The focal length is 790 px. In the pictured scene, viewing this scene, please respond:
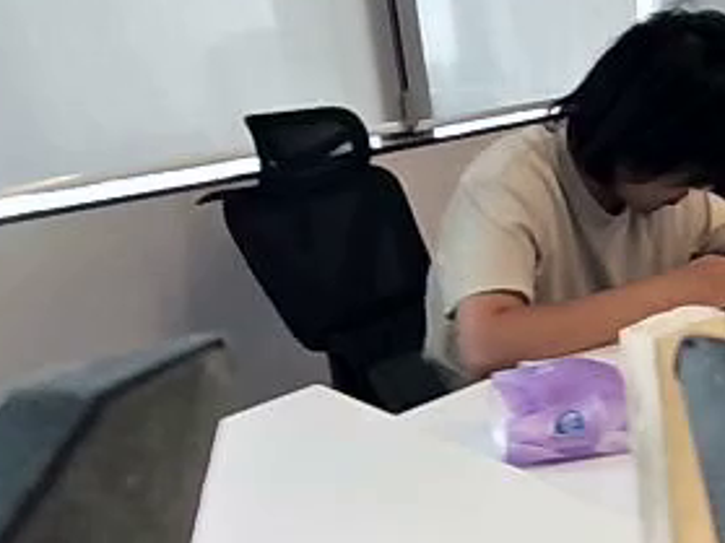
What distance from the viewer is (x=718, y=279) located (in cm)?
84.1

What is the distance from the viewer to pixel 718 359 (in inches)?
3.40

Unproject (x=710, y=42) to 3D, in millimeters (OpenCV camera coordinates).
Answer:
(393, -257, 882)

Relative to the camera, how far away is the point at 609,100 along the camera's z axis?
91.8 cm

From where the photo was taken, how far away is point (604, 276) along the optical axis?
955mm

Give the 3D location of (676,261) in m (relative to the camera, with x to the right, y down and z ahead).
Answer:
(0.397, -0.013, 0.969)

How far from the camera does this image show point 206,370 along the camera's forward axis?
9.6cm

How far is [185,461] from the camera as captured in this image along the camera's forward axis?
0.09m

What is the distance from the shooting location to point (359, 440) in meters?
0.73

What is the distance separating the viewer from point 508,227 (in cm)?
92.2

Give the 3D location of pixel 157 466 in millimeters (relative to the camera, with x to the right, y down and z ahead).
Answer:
(-21, 20, 81)

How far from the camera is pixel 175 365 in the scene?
86 millimetres

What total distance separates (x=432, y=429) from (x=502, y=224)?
30.2 cm
